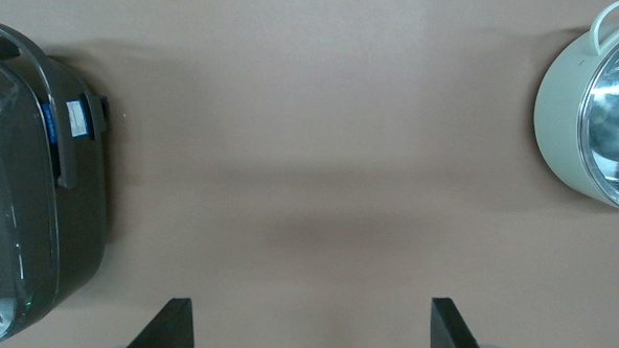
Input: Along the gripper's pointing direction, would the pot at (586,123) lie beyond a 0.13 m advance? (Y/N)
Output: Y
Input: Relative to the gripper, how far over to the left or right is the pot at (586,123) (metres)? Round it.
Output: right 0.29
Input: Which way, up or down in the wrist camera picture, should the jaws move so they point straight at the pot at (586,123)?
Output: up
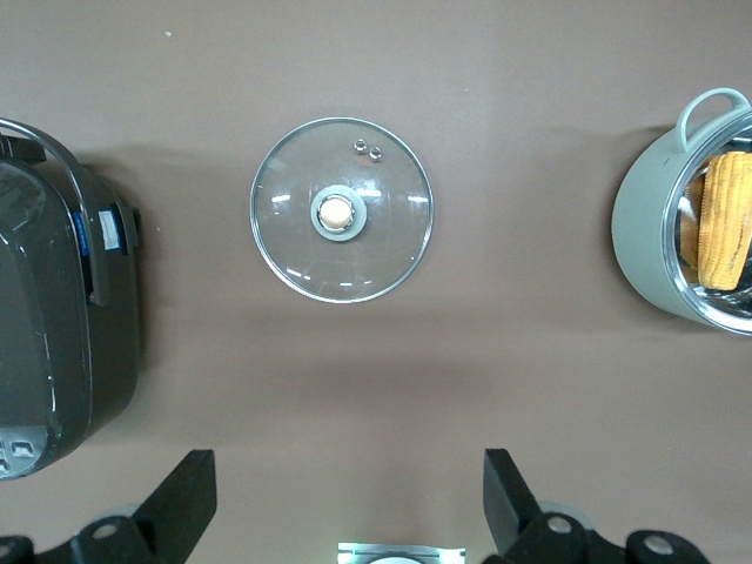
Input: Along the gripper's pointing direction, would the lid lie beyond a 0.9 m advance? (Y/N)
Output: N
Input: Relative to the gripper, how far over to the left or right is the lid (metres)? Round it.
Output: left 0.04
Input: Which way, up or down in the wrist camera picture, should the jaws move so they point straight at the lid?
Output: up
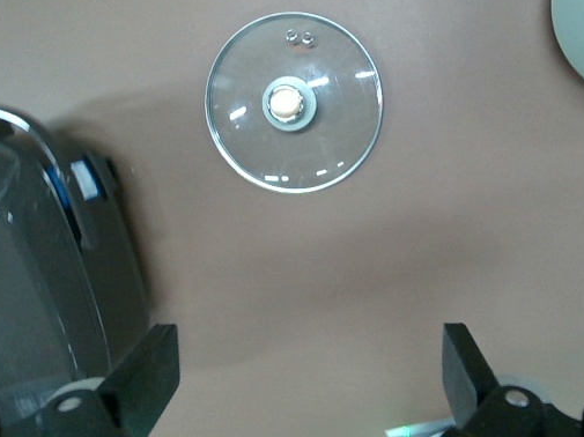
Input: Along the gripper's pointing direction, would the lid at (294,103) lie beyond a 0.6 m advance? (Y/N)
Output: N
Input: Relative to the gripper, how far over to the left or right is the lid at (294,103) (metres)? Round it.
Output: left 0.05
Input: Which way, up or down in the wrist camera picture, should the jaws move so they point straight at the lid at (294,103)?
Output: up
